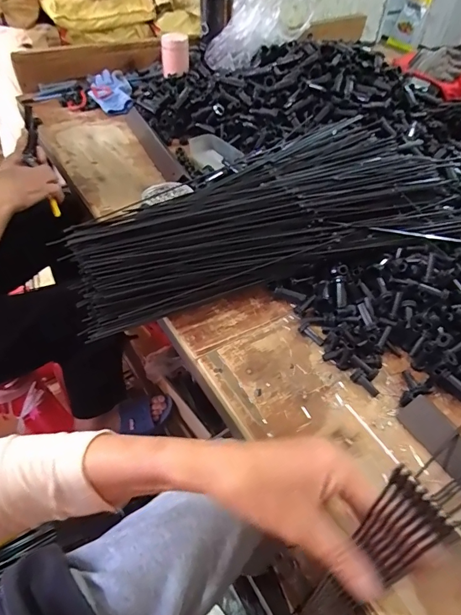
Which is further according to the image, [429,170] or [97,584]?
[429,170]

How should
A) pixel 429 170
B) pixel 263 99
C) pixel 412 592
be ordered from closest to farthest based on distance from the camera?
pixel 412 592
pixel 429 170
pixel 263 99

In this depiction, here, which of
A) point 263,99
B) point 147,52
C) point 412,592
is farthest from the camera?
point 147,52

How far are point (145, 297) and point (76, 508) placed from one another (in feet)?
0.878

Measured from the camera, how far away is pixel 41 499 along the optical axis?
12.37 inches

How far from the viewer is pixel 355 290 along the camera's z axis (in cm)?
54.9

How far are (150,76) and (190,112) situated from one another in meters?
0.290

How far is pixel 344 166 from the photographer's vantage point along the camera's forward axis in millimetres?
626

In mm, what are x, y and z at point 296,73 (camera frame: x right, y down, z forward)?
(136, -477, 839)

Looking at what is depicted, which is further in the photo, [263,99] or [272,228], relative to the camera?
[263,99]

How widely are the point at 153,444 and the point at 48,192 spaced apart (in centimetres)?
58.7

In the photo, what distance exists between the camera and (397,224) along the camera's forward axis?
0.583 metres

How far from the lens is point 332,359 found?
503 millimetres

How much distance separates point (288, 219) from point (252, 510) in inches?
16.10

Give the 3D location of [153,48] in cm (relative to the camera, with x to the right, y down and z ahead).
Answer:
(-19.5, -65.5, 105.4)

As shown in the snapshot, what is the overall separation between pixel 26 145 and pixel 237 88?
1.456 feet

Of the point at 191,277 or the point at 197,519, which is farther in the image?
the point at 191,277

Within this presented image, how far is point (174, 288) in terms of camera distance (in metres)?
0.528

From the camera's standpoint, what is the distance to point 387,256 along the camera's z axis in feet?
1.882

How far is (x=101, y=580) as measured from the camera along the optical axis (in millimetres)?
413

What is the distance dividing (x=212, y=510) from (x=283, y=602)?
660 millimetres

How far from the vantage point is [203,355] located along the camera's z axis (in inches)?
20.10

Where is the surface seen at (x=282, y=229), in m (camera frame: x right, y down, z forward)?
(0.072, -0.108, 0.560)
